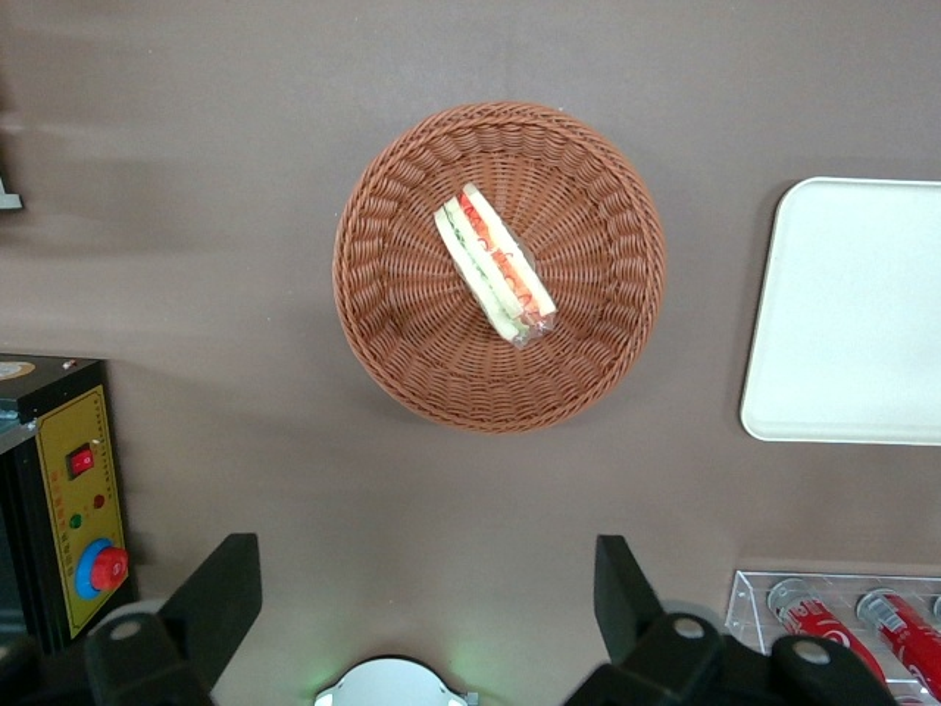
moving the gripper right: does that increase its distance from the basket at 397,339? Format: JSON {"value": true}
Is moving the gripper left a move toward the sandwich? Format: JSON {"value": false}
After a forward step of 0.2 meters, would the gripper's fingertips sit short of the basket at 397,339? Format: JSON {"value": true}
